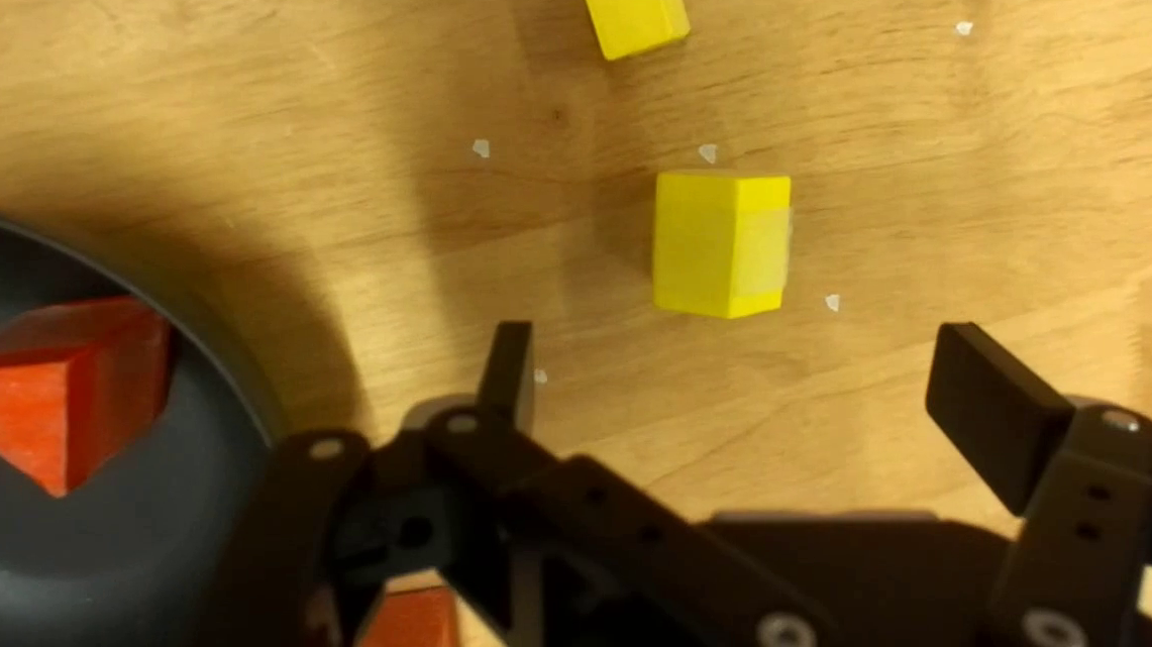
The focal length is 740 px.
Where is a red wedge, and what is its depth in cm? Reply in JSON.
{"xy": [60, 379], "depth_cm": 17.7}
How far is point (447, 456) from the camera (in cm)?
10.6
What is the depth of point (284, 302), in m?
0.231
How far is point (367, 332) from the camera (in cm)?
23.7
